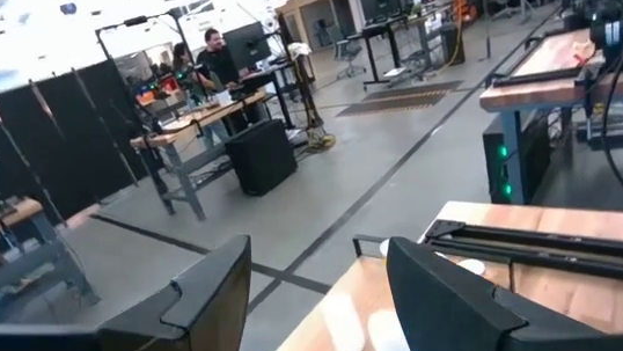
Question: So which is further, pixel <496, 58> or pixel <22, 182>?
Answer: pixel <496, 58>

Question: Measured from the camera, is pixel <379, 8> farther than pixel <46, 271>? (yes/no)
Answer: yes

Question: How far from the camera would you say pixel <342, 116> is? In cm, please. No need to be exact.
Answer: 521 centimetres

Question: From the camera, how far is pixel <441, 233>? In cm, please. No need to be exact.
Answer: 76 centimetres

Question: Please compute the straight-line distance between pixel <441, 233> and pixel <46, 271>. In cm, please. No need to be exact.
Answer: 305 centimetres

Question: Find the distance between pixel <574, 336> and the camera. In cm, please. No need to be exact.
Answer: 5 centimetres

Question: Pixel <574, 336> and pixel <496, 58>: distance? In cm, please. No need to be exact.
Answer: 610 centimetres

